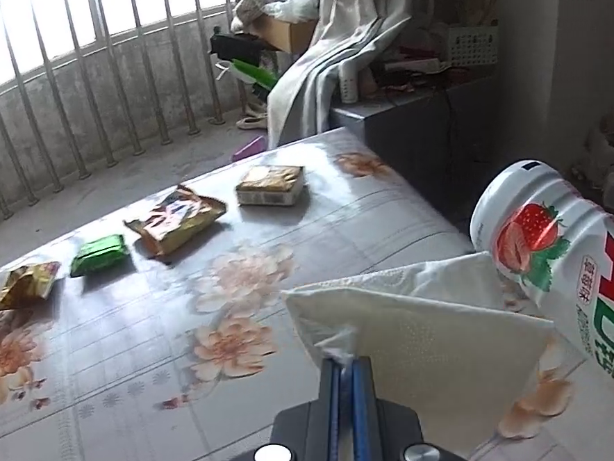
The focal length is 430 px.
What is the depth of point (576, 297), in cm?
18.7
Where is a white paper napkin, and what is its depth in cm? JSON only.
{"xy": [428, 345], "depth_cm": 12.5}
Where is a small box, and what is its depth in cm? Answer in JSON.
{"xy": [269, 185], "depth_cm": 45.9}
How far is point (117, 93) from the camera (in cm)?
156.2
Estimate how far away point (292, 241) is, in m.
0.421
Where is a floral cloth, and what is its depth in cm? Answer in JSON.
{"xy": [94, 386], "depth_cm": 30.1}
